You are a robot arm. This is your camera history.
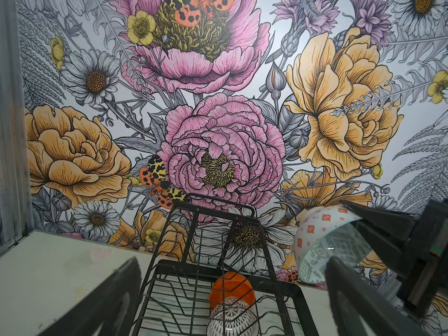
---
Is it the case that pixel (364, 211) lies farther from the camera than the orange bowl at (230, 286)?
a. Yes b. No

b. No

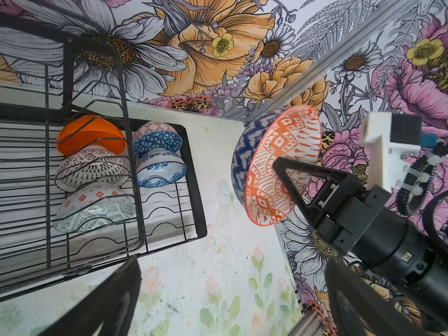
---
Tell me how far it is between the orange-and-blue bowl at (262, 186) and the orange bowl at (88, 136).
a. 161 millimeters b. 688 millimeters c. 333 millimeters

c. 333 millimeters

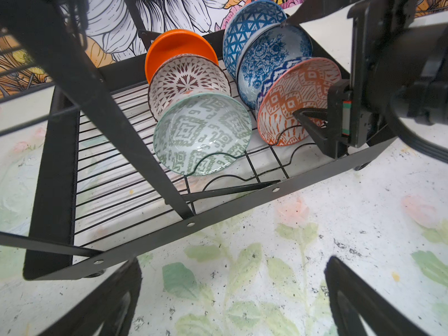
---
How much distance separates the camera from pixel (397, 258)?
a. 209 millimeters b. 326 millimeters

a. 209 millimeters

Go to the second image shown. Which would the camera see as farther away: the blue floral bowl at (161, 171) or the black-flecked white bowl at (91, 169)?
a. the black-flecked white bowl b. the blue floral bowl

b. the blue floral bowl

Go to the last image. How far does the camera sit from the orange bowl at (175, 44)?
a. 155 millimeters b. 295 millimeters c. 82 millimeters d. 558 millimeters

b. 295 millimeters

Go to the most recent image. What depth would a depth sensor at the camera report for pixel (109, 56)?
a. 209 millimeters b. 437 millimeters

b. 437 millimeters

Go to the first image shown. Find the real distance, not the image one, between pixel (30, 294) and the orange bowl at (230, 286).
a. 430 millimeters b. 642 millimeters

a. 430 millimeters

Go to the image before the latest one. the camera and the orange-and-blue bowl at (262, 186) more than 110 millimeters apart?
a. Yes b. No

a. Yes

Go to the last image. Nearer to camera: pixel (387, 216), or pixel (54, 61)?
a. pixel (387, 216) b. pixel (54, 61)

b. pixel (54, 61)

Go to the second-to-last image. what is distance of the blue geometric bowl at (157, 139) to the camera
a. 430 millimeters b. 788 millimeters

a. 430 millimeters

